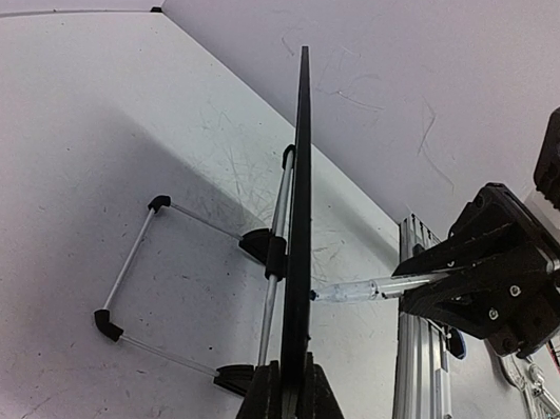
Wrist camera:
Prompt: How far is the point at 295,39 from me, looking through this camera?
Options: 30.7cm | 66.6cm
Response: 66.6cm

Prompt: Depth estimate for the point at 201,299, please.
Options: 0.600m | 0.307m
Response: 0.307m

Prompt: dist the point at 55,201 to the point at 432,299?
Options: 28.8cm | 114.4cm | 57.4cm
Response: 28.8cm

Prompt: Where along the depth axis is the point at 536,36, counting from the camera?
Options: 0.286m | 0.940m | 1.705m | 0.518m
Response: 0.518m

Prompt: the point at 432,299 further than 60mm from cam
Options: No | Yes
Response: Yes

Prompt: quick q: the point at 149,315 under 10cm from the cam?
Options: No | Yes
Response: No

